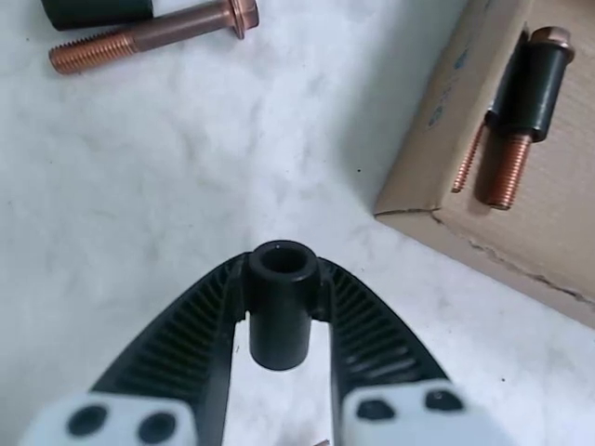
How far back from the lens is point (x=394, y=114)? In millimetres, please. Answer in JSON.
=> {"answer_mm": 166}
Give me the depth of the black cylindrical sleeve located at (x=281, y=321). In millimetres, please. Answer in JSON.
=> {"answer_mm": 122}
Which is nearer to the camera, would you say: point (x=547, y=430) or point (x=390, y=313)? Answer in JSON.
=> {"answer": "point (x=390, y=313)"}
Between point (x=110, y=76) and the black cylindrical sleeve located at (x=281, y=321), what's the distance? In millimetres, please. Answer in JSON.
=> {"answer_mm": 107}
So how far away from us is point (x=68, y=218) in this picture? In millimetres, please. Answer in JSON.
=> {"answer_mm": 146}
